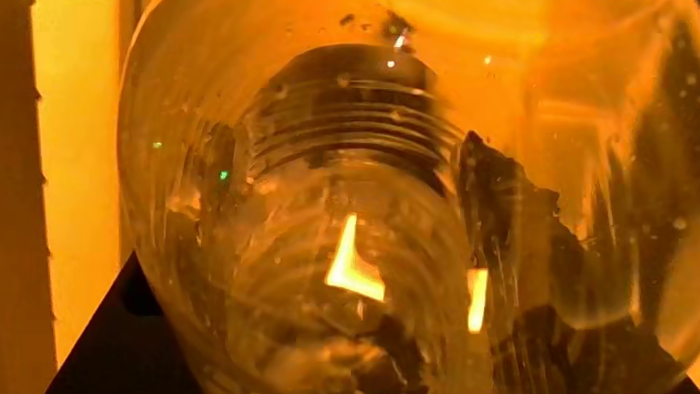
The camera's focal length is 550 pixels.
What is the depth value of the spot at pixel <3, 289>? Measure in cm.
57.4
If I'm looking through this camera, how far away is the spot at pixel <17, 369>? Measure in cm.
62.3
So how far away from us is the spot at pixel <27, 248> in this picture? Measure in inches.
22.1
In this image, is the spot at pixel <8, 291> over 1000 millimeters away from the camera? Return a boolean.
False
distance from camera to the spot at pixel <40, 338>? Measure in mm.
616
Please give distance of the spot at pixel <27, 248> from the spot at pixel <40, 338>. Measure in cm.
12.4
